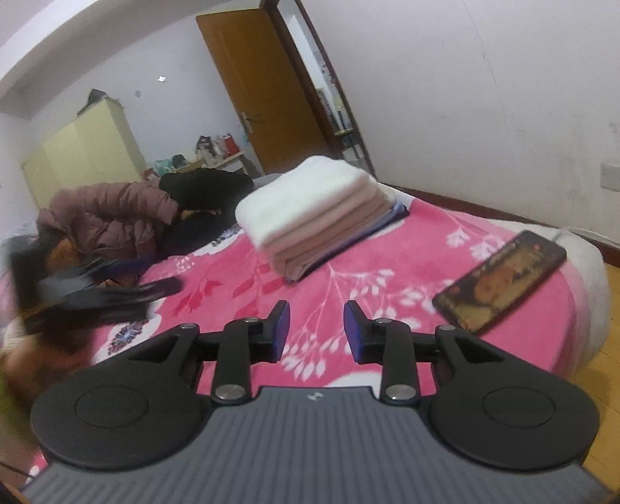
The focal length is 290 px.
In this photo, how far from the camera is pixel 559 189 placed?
765 millimetres

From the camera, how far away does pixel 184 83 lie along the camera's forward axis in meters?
2.193

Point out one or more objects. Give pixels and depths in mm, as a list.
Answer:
- pink floral blanket (349,287): 378 mm
- phone (500,281): 252 mm
- puffer jacket (112,217): 882 mm

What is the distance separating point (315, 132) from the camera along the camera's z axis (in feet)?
8.506

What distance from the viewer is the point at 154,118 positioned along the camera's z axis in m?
2.202

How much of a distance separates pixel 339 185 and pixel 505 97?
860mm

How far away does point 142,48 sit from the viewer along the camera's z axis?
1.946 metres

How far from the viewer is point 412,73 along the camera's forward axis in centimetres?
117.9

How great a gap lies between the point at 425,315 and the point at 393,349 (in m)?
0.224

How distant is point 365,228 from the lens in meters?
0.482

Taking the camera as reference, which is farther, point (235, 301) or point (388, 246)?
point (235, 301)

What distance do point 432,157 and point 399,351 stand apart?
153.1 cm

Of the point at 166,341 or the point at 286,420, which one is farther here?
the point at 166,341

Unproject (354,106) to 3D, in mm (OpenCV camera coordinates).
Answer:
(272, -923, 1852)

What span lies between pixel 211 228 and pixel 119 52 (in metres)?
2.546

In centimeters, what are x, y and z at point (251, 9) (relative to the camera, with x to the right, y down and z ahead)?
(-59.8, -217.3, 204.4)

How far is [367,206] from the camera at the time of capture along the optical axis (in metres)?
0.474

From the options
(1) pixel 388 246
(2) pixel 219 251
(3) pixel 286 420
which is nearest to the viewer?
(3) pixel 286 420
